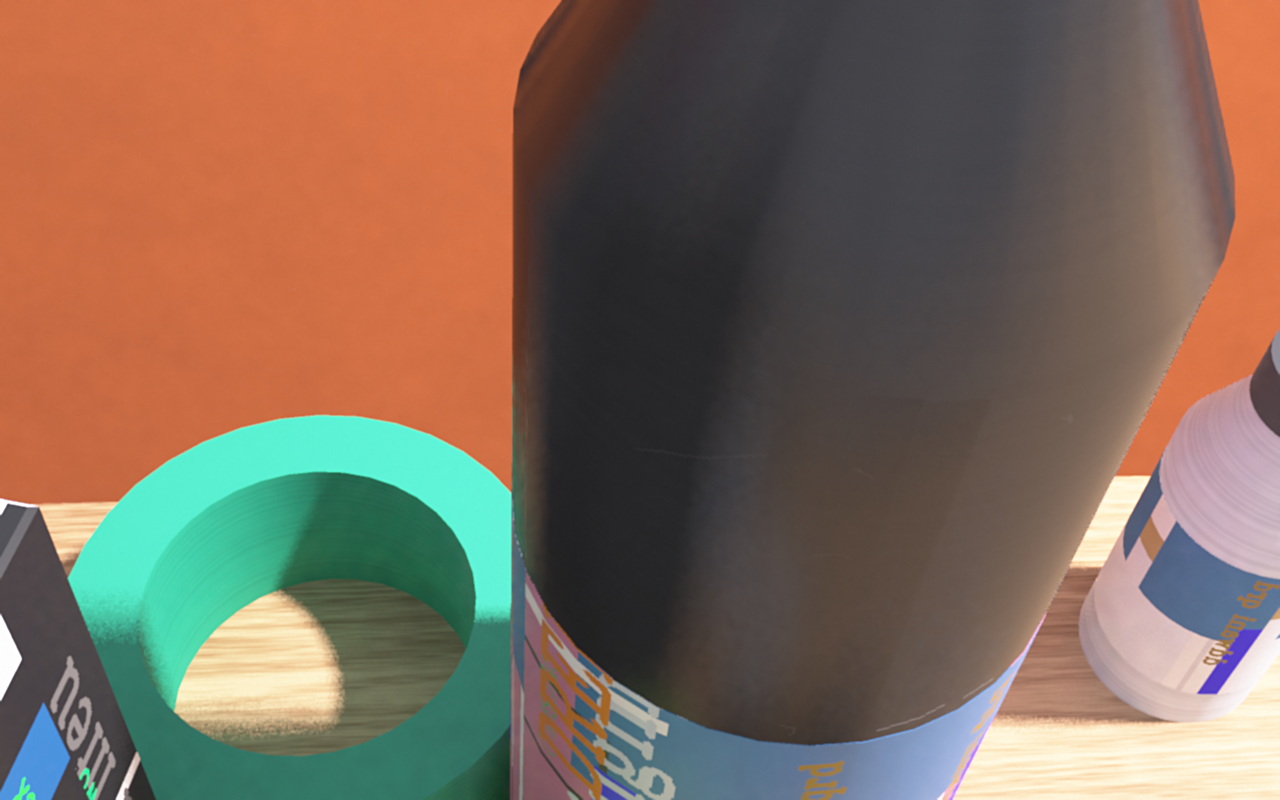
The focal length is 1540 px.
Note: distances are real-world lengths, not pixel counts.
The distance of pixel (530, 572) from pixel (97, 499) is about 718 millimetres.
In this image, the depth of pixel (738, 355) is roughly 162 millimetres.
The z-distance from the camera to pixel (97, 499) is 887 millimetres.
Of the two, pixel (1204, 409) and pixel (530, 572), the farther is pixel (1204, 409).
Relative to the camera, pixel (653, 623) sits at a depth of 207 millimetres.
